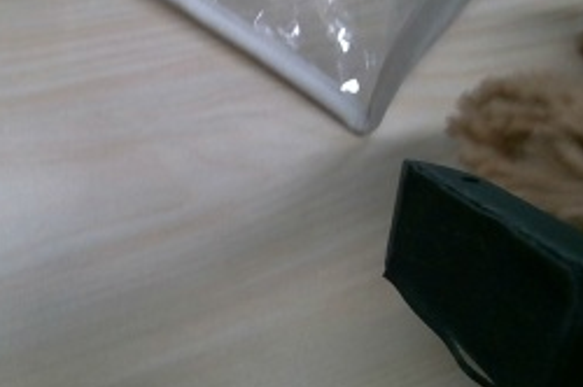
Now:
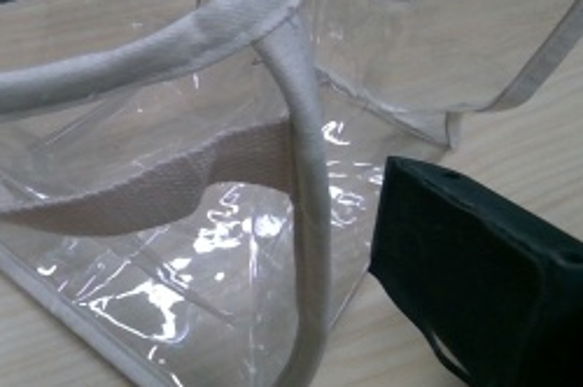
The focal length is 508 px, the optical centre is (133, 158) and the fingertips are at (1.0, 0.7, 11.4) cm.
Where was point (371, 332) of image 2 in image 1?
[491, 33]
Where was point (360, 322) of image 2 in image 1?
[478, 24]
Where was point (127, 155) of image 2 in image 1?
out of view
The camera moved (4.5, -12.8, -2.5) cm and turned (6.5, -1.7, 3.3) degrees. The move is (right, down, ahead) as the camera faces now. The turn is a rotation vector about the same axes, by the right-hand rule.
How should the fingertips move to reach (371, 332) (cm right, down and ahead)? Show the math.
Same point in image 1: (491, 33)
Lens distortion: small
With the camera's turn undone = (491, 33) rotated by (-6.5, 1.7, -3.3) degrees = (499, 70)
Disparity in y = 70 - 332 = -262 px
Pixels from centre = 70 - 158 = -88 px
Depth = (focal length · move down - pixels from centre · move ahead) / disparity = (508 · (-12.8) - (-88) · (-2.5)) / (-262) = (-6502.4 - 220) / (-262) = -6722.4 / (-262) = 25.7 cm
Right of the camera ≈ 12.1 cm
Down from the camera ≈ 8.9 cm
From the fingertips = (right, down, depth) - fingertips = (12.1, 8.9, 25.7) - (1.0, 0.7, 11.4) = (11.1, 8.2, 14.3) cm
Between the fingers? no
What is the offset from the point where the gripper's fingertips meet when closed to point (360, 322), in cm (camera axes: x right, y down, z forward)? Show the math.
Same point in image 1: (478, 24)
Lens distortion: small
With the camera's turn undone = (478, 24) rotated by (-6.5, 1.7, -3.3) degrees = (485, 62)
Disparity in y = 62 - 322 = -260 px
Pixels from centre = 62 - 158 = -96 px
Depth = (focal length · move down - pixels from centre · move ahead) / disparity = (508 · (-12.8) - (-96) · (-2.5)) / (-260) = (-6502.4 - 240) / (-260) = -6742.4 / (-260) = 25.9 cm
Right of the camera ≈ 11.7 cm
Down from the camera ≈ 8.5 cm
From the fingertips = (right, down, depth) - fingertips = (11.7, 8.5, 25.9) - (1.0, 0.7, 11.4) = (10.7, 7.8, 14.5) cm
Between the fingers? no
